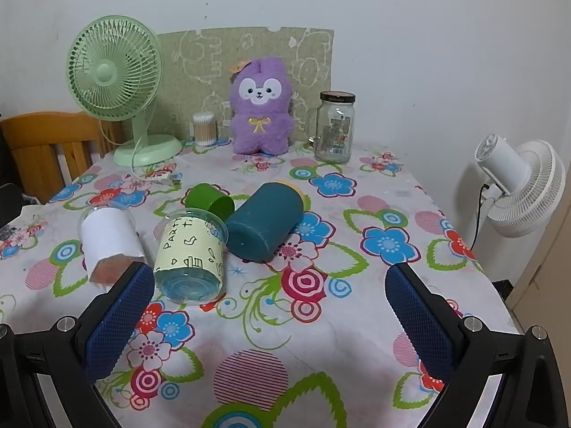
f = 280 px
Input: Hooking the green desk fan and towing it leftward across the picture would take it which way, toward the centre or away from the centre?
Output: away from the centre
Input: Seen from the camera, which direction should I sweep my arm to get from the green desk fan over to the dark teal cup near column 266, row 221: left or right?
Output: right
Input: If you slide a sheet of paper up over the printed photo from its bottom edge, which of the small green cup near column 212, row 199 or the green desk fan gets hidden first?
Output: the small green cup
